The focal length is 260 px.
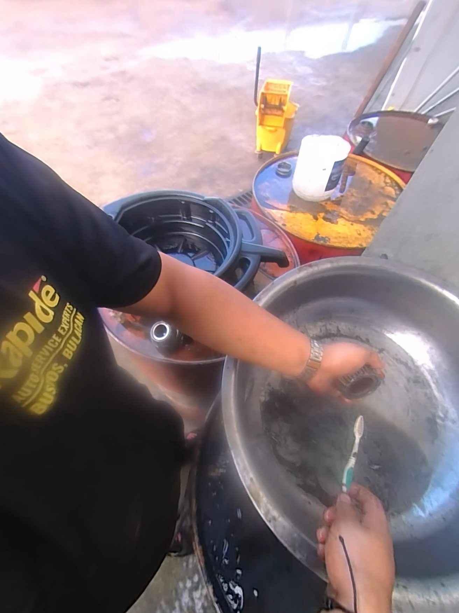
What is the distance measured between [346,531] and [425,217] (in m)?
0.489

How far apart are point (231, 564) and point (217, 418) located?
221mm

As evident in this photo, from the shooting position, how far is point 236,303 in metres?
0.363

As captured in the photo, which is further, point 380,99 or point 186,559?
point 380,99

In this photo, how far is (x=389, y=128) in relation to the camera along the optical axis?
1.241 meters

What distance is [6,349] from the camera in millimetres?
164

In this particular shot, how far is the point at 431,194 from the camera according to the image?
43.3 cm

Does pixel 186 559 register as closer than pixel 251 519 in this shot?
No

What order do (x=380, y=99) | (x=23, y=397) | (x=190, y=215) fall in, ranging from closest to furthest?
(x=23, y=397) → (x=190, y=215) → (x=380, y=99)

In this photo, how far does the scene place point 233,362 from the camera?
1.454ft

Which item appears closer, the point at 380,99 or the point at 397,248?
the point at 397,248

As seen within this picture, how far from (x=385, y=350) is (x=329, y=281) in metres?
0.207

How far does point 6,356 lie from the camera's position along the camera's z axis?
16.2 centimetres

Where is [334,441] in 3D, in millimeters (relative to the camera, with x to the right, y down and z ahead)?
(208, 266, 506)

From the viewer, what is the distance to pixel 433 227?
1.481ft

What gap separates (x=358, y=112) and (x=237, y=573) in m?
1.690

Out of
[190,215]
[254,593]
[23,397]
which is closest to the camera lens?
[23,397]

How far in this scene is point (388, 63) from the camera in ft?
3.549

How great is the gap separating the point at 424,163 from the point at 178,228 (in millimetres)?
601

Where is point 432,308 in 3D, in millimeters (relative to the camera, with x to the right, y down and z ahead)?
(401, 4, 507)

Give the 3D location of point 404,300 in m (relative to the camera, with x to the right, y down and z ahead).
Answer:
(0.365, -0.012, 0.532)

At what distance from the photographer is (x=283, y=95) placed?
216.0 cm

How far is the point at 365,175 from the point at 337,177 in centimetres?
24.9
